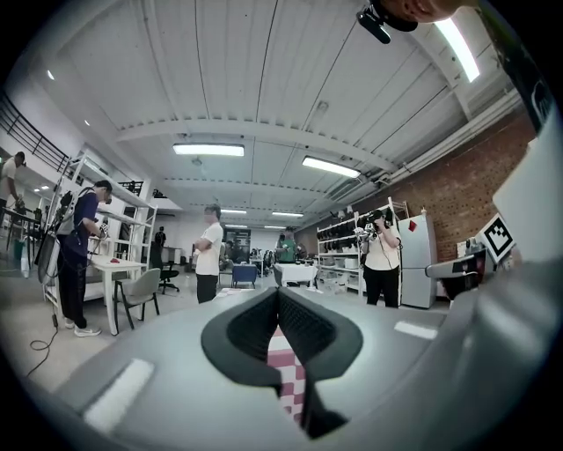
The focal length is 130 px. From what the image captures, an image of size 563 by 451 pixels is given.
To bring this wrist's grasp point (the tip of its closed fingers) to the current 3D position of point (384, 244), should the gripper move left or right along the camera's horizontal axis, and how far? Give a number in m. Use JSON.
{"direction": "right", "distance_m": 1.248}

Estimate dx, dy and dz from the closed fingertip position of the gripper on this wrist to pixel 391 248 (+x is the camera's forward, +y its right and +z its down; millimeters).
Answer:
(1122, 1320, 239)

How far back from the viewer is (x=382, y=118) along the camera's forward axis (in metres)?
1.421

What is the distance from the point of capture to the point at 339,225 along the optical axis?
3.742 meters

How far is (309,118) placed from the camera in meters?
1.674

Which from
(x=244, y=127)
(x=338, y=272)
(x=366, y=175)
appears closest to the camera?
(x=244, y=127)

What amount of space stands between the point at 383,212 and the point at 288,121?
102.51 inches

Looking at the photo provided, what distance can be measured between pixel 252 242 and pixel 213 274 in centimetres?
405.7

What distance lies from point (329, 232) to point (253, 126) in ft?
12.115

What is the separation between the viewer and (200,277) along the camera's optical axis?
4.406 feet

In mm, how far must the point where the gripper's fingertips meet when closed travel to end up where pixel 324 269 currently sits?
4737

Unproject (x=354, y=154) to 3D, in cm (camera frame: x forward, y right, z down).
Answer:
(215.0, 147.6, -131.4)

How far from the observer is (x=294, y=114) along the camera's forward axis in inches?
63.86

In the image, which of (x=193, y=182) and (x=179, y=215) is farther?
(x=179, y=215)

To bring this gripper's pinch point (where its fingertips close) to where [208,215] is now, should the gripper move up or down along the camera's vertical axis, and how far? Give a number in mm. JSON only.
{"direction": "up", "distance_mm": 154}

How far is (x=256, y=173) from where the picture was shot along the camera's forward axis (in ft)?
10.680

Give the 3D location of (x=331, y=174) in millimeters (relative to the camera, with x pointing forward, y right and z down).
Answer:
(3154, 1405, -1252)

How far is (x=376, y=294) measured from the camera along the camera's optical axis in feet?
4.160

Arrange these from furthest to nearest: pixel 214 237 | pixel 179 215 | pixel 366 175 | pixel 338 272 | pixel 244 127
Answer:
pixel 179 215
pixel 338 272
pixel 366 175
pixel 244 127
pixel 214 237

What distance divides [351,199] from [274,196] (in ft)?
8.523

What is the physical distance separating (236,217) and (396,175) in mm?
5276

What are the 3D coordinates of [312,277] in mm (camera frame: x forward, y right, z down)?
(2307, 669, 992)

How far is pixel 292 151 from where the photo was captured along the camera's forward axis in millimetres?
2416

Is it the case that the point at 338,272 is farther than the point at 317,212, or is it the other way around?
the point at 317,212

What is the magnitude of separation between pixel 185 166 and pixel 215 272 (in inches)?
111.87

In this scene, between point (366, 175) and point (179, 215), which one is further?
point (179, 215)

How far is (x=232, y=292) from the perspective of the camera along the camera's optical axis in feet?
2.682
